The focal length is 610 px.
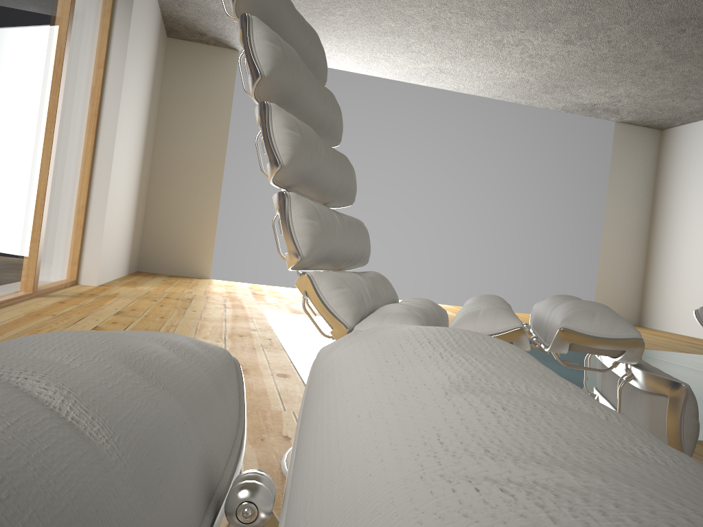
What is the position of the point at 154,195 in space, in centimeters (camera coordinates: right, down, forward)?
(-204, -51, 631)

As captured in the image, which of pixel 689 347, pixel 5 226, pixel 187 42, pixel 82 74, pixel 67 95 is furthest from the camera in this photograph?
pixel 187 42

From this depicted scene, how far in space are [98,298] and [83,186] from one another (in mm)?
994

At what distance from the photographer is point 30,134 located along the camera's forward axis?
9.56 feet

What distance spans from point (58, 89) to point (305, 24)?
238cm

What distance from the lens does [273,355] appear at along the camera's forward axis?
2.38 meters

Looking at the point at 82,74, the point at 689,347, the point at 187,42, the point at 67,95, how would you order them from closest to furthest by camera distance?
the point at 67,95, the point at 82,74, the point at 689,347, the point at 187,42

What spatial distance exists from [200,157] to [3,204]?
12.5 feet

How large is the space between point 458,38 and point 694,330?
163 inches

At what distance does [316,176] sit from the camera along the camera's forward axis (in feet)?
3.90

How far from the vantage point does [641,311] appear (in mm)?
7516

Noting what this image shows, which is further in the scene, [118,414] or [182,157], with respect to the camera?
[182,157]

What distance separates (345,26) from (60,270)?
3.19 m

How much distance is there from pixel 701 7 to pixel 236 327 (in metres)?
3.86

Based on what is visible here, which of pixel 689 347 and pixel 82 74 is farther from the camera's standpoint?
pixel 689 347

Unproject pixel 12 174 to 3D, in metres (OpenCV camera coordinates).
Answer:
(-1.53, -0.32, 2.74)

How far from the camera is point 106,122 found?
13.9 feet

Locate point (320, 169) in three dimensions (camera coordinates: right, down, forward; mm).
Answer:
(-60, -147, 1176)

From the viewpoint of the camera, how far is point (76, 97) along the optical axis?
12.0 feet

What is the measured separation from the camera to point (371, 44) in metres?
5.81

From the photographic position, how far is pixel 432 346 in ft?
0.74

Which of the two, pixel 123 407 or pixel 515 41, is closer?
pixel 123 407

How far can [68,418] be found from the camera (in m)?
0.18
